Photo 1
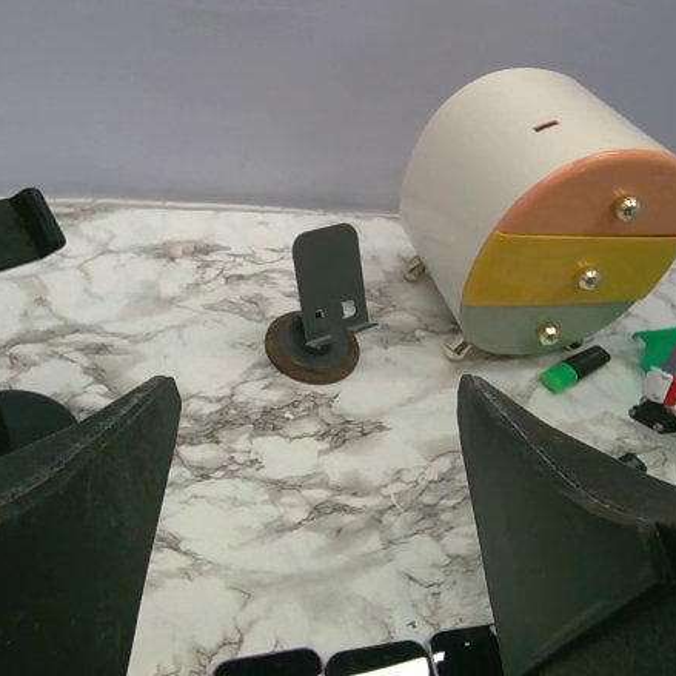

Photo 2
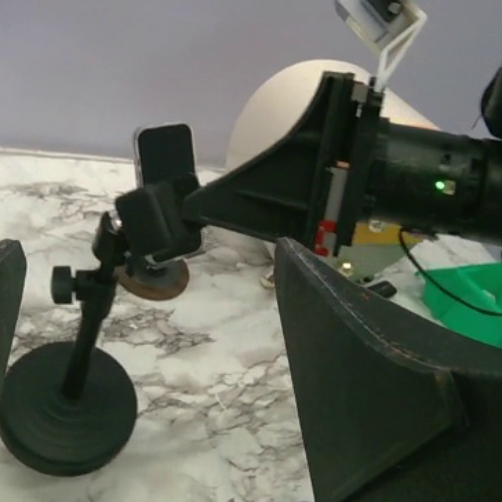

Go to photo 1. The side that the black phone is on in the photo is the right.
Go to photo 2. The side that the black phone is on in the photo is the left.
